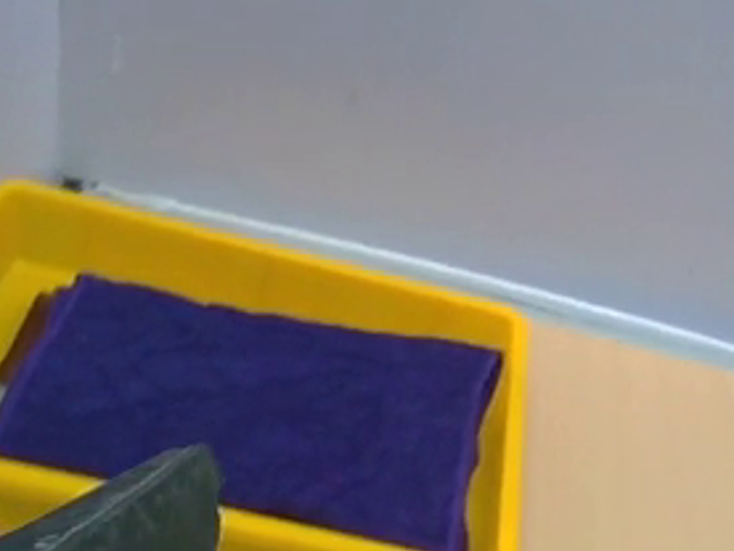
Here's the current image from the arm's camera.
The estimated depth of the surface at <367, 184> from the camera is 0.84 metres.
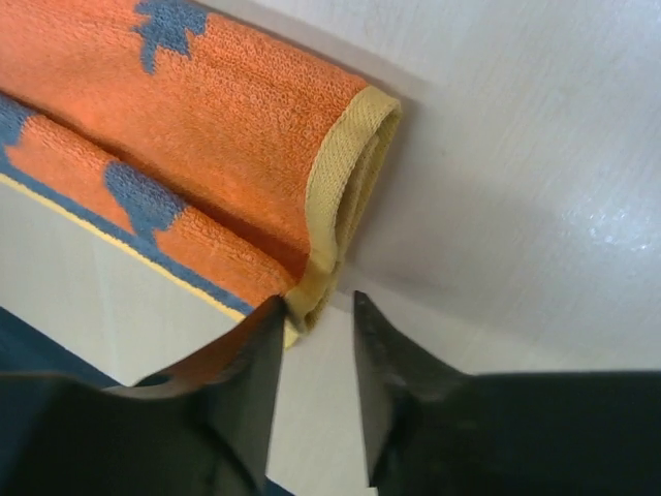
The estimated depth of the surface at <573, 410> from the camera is 0.03 metres.
